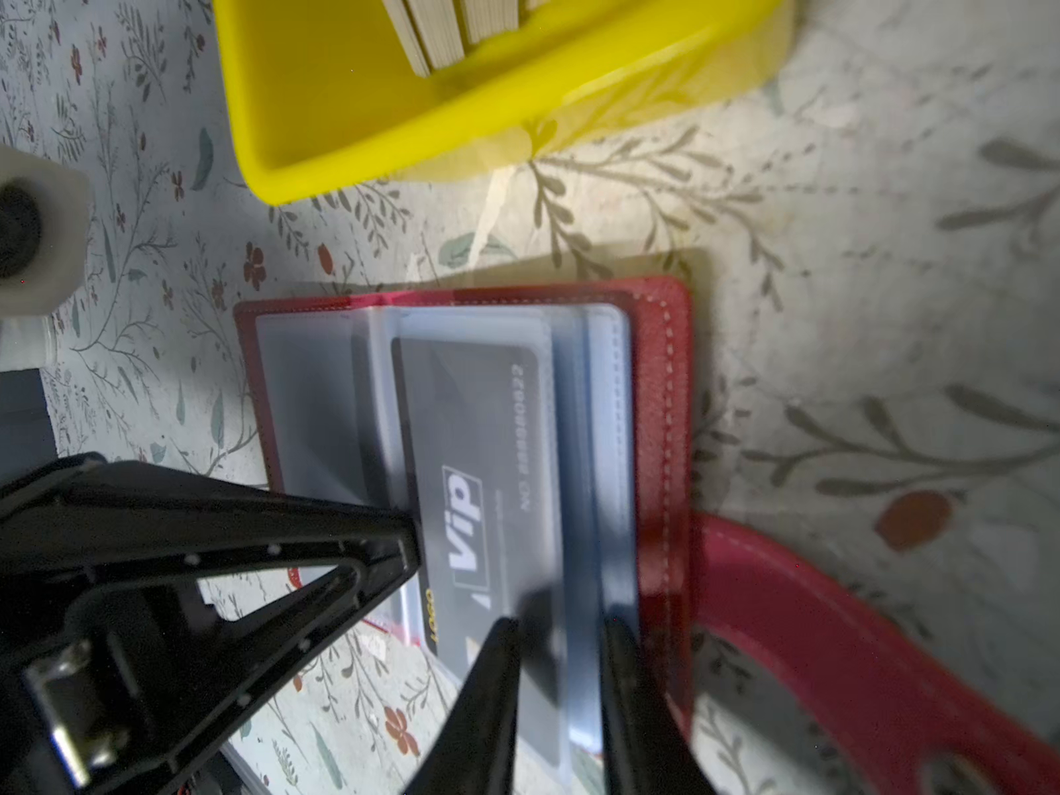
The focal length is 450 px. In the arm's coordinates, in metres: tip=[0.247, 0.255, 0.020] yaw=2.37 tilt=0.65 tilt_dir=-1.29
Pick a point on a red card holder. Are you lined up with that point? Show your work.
Red card holder: pixel (655, 302)
Going straight down, the gripper lands at: (566, 645)
Offset right in the picture ≈ 0.014 m
Offset up in the picture ≈ 0.067 m
Picture right, in the arm's axes = (cos(yaw), sin(yaw)) = (cos(2.37), sin(2.37)) = (-0.717, 0.697)
Picture up, in the arm's axes = (-sin(yaw), cos(yaw)) = (-0.697, -0.717)
Move = offset right × picture right + offset up × picture up = 0.014 × (-0.717, 0.697) + 0.067 × (-0.697, -0.717) = (-0.057, -0.038) m
Target = tip + move = (0.247, 0.255) + (-0.057, -0.038) = (0.190, 0.217) m
Distance to move = √((-0.057)² + (-0.038)²) = 0.069 m
Lined up (within 0.02 m)? 0.069 ≥ 0.02, so no
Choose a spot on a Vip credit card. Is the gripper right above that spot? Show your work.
Vip credit card: pixel (474, 390)
Going straight down, the gripper lands at: (566, 645)
Offset right in the picture ≈ -0.022 m
Offset up in the picture ≈ 0.050 m
Picture right, in the arm's axes = (cos(yaw), sin(yaw)) = (cos(2.37), sin(2.37)) = (-0.717, 0.697)
Picture up, in the arm's axes = (-sin(yaw), cos(yaw)) = (-0.697, -0.717)
Move = offset right × picture right + offset up × picture up = -0.022 × (-0.717, 0.697) + 0.050 × (-0.697, -0.717) = (-0.019, -0.051) m
Target = tip + move = (0.247, 0.255) + (-0.019, -0.051) = (0.228, 0.204) m
Distance to move = √((-0.019)² + (-0.051)²) = 0.054 m
Lined up (within 0.02 m)? 0.054 ≥ 0.02, so no
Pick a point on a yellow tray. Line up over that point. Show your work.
Yellow tray: pixel (293, 111)
Going straight down, the gripper lands at: (566, 645)
Offset right in the picture ≈ -0.042 m
Offset up in the picture ≈ 0.098 m
Picture right, in the arm's axes = (cos(yaw), sin(yaw)) = (cos(2.37), sin(2.37)) = (-0.717, 0.697)
Picture up, in the arm's axes = (-sin(yaw), cos(yaw)) = (-0.697, -0.717)
Move = offset right × picture right + offset up × picture up = -0.042 × (-0.717, 0.697) + 0.098 × (-0.697, -0.717) = (-0.038, -0.100) m
Target = tip + move = (0.247, 0.255) + (-0.038, -0.100) = (0.209, 0.155) m
Distance to move = √((-0.038)² + (-0.100)²) = 0.107 m
Lined up already (within 0.02 m)? 0.107 ≥ 0.02, so no
